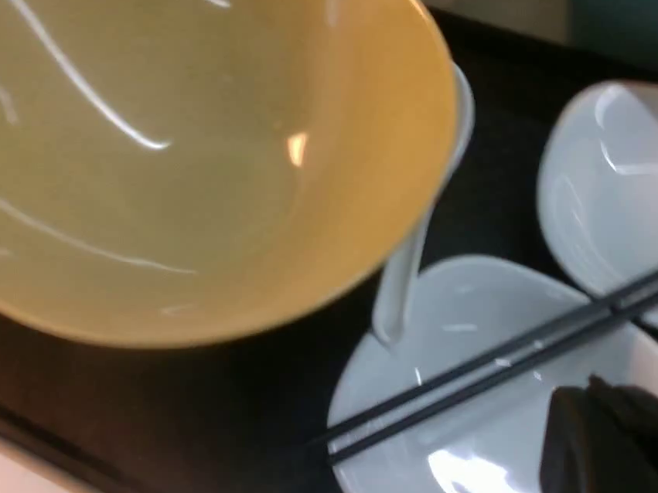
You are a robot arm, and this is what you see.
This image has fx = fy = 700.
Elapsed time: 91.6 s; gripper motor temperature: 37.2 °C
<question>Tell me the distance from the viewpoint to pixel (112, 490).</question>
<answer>11.2 inches</answer>
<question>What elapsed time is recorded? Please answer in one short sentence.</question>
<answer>The recorded elapsed time is 91.6 s.</answer>
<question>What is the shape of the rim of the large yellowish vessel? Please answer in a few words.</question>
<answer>Round and curved</answer>
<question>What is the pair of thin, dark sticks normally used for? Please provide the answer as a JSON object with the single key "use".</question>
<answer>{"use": "picking up and eating food"}</answer>
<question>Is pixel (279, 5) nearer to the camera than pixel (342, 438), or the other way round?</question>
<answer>Pixel (342, 438)</answer>
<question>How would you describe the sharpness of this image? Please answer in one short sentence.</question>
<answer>The image is somewhat blurry, with soft edges throughout.</answer>
